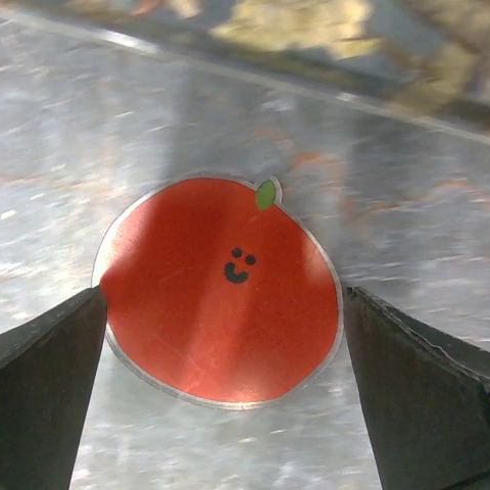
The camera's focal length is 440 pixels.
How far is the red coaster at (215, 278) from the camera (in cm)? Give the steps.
Actual size ≈ 8.6 cm
Opposite edges: (146, 196), (283, 394)
Apparent size = √((283 − 146)² + (394 − 196)²) = 241 px
Distance = focal length × actual size ÷ apparent size = 440 × 8.6 ÷ 241 = 15.7 cm
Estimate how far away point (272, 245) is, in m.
0.148
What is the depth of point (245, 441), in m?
0.167
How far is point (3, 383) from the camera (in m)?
0.082
